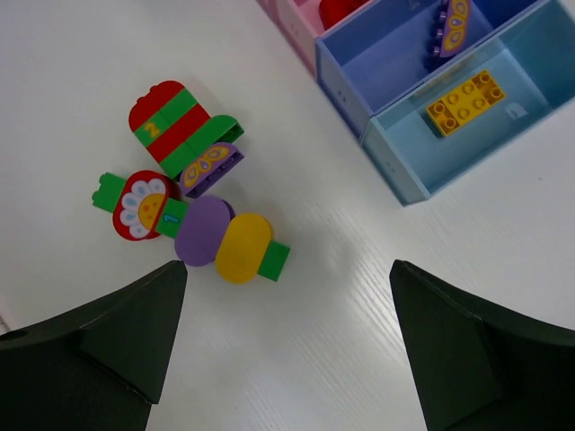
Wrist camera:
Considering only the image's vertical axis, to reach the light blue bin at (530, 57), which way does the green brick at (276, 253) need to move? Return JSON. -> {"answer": "up"}
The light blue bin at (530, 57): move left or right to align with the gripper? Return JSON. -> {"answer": "left"}
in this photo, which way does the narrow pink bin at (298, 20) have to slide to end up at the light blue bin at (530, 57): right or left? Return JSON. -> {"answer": "right"}
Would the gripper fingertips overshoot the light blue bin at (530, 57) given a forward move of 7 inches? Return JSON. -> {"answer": false}
